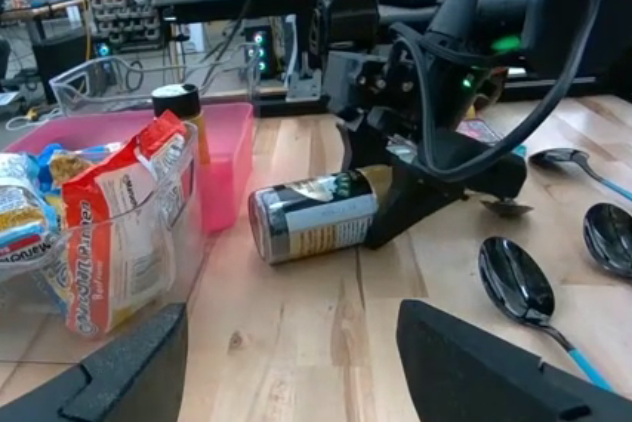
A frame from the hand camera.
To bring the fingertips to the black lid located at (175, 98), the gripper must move 3.2 in to the left, 1.0 in up and 14.4 in forward.
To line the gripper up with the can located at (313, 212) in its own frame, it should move 1.5 in to the right and 2.1 in down.
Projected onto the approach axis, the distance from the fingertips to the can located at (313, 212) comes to 10.1 in.
